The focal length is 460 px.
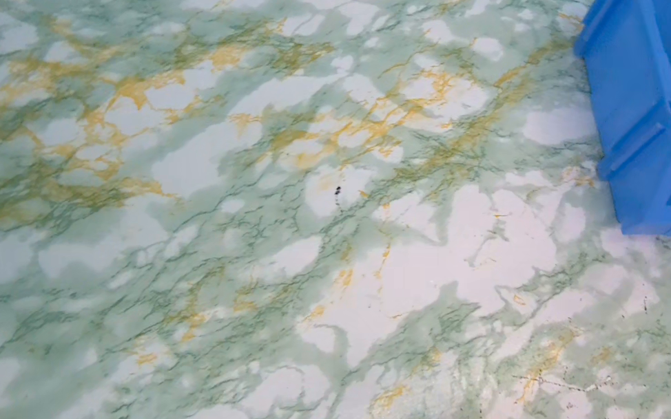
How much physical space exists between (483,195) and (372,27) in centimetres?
19.9

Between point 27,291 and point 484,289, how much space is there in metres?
0.347

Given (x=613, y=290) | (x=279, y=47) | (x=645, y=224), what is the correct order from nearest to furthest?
1. (x=645, y=224)
2. (x=613, y=290)
3. (x=279, y=47)

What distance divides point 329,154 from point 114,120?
181mm

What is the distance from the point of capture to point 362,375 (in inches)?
14.05

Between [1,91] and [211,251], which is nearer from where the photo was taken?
[211,251]

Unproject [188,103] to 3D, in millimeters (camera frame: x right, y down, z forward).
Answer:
(-124, -88, 440)

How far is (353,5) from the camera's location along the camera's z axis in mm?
484

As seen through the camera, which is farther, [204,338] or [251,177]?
[251,177]

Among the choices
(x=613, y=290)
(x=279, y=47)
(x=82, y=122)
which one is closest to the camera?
(x=613, y=290)

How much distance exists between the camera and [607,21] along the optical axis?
41.3 centimetres

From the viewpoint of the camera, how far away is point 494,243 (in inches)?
15.49

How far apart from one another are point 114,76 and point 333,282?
259 mm

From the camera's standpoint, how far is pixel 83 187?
411 mm

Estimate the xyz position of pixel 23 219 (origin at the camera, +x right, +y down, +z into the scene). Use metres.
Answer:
(-0.230, 0.008, 0.401)

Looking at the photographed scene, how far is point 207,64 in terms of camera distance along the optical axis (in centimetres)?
45.5

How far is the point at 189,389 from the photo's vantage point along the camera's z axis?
0.357 meters

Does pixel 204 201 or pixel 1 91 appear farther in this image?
pixel 1 91

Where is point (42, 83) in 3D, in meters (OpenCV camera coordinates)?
(-0.240, -0.099, 0.444)

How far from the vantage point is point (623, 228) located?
14.55 inches

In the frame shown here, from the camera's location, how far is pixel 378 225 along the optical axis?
400mm

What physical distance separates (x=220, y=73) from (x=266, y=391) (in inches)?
10.51

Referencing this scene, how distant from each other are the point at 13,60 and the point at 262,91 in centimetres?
20.5
